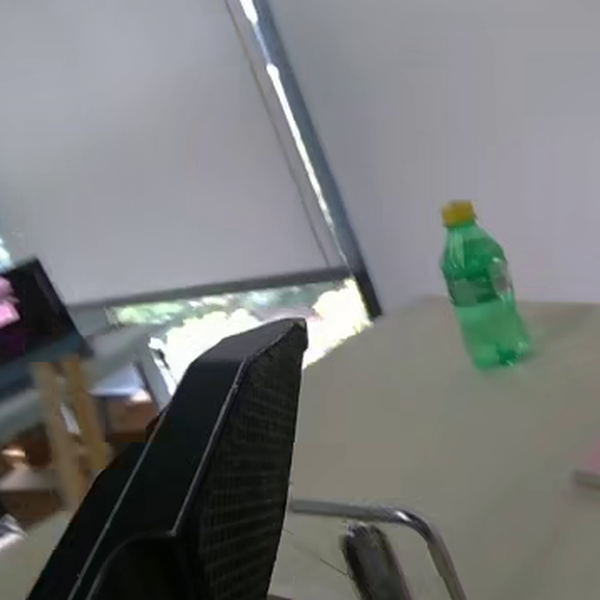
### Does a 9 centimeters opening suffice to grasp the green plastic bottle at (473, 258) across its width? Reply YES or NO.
YES

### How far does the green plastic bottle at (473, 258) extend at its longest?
approximately 16.5 centimeters

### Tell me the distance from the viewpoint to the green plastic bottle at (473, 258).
approximately 63.3 centimeters

